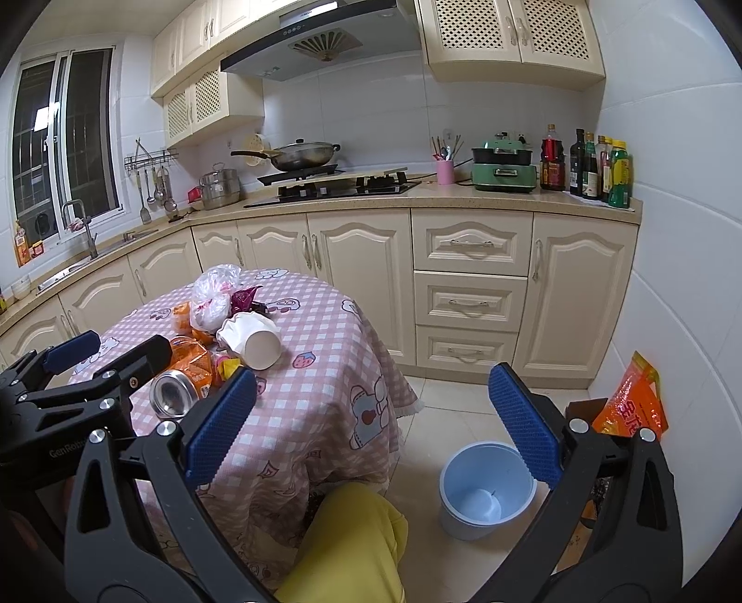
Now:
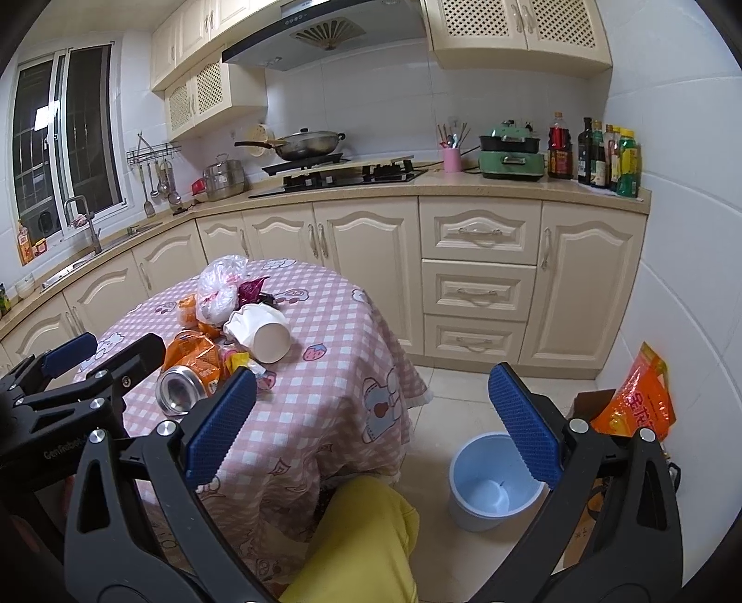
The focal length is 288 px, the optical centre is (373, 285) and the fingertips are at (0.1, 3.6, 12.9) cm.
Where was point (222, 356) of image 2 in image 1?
[214, 362]
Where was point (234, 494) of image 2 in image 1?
[224, 495]
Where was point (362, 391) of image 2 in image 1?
[350, 399]
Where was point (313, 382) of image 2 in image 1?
[302, 389]
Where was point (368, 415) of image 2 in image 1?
[356, 422]
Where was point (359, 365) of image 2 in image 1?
[347, 373]
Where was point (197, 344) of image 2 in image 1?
[191, 350]
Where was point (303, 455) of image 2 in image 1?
[291, 459]
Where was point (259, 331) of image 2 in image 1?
[251, 339]
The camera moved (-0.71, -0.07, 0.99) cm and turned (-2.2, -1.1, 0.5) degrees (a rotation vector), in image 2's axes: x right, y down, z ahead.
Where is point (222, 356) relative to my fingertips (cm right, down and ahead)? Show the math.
Same point in image 1: (214, 362)
Lens distortion: too large to triangulate
Estimated depth ≈ 28.4 cm
Right of the camera ≈ -16.9 cm
Down from the camera ≈ 8.0 cm
From the fingertips = (right, down, depth) - fingertips = (-16.9, 8.0, 28.4) - (0.1, 3.6, 12.9) = (-17.0, 4.4, 15.5) cm
Would closing now pinch that exact spot? no
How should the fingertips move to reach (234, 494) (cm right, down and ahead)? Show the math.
Same point in image 1: (224, 495)
Lens distortion: too large to triangulate
Estimated depth ≈ 18.2 cm
Right of the camera ≈ -12.3 cm
Down from the camera ≈ 18.5 cm
From the fingertips = (right, down, depth) - fingertips = (-12.3, 18.5, 18.2) - (0.1, 3.6, 12.9) = (-12.4, 14.9, 5.3) cm
Would closing now pinch that exact spot? no
